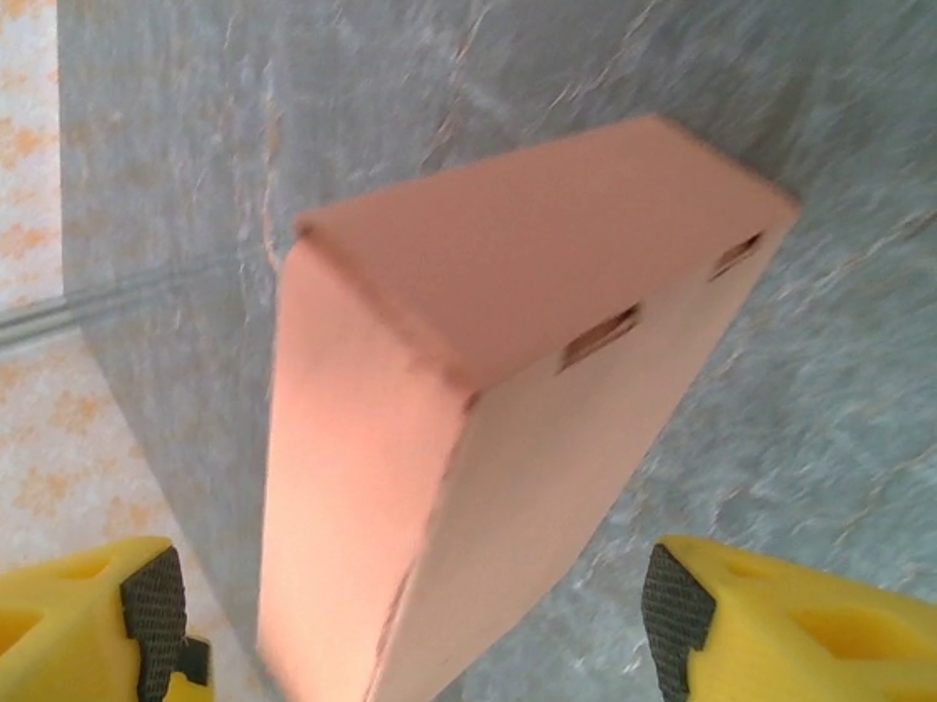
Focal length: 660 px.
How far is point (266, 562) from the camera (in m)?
0.151
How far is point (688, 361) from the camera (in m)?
0.150
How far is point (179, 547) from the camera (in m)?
0.699
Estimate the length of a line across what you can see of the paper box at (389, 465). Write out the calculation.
Real size ≈ 15.7 cm
Edges: (266, 659), (604, 130)
Apparent size = √((604 − 266)² + (659 − 130)²) = 628 px
